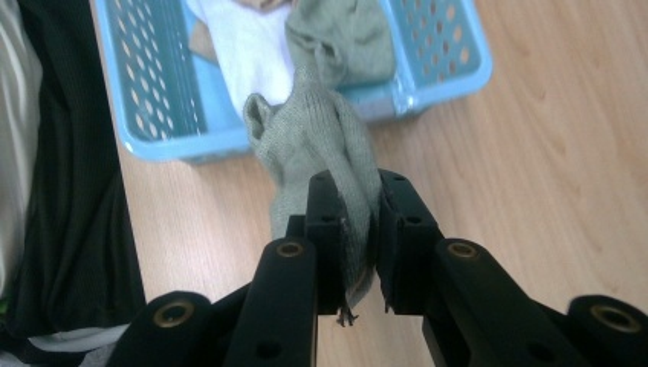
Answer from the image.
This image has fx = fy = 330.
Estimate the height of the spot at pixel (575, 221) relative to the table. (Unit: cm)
0.0 cm

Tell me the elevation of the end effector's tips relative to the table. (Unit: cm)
14.5 cm

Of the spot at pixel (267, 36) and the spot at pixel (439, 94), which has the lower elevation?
The spot at pixel (267, 36)

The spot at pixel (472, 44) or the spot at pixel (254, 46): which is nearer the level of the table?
The spot at pixel (254, 46)

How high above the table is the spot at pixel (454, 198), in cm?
0.0 cm

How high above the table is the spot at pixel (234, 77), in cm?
2.4 cm

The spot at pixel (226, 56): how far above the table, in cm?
2.5 cm

